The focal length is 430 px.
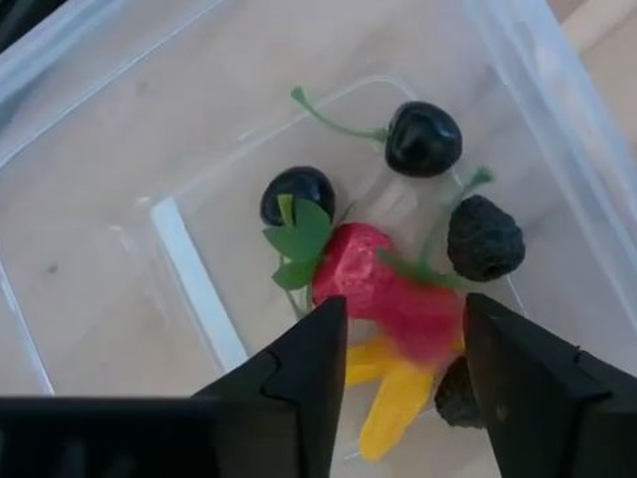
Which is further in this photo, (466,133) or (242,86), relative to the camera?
(242,86)

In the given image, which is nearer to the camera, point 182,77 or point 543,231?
point 543,231

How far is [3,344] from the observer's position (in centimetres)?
21.1

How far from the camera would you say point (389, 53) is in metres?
0.157

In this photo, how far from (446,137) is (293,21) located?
0.081 m

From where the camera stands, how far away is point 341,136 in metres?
0.162

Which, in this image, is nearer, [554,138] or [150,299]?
[554,138]

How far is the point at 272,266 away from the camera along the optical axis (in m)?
0.171

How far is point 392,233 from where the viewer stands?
0.514 ft

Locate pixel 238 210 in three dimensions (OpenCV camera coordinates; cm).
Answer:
(-3.1, -1.1, 17.5)

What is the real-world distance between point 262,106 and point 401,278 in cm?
8.8

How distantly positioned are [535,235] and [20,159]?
0.222 metres

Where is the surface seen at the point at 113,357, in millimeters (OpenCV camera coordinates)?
(-88, 51, 193)

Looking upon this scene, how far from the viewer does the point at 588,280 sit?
0.136 m

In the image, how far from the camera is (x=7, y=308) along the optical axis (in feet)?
0.688

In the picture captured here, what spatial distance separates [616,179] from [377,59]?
0.094 meters

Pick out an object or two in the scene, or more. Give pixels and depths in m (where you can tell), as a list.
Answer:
- strawberry (354,271): 0.136 m
- clear tupperware (554,146)

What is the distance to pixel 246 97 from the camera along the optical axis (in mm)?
174
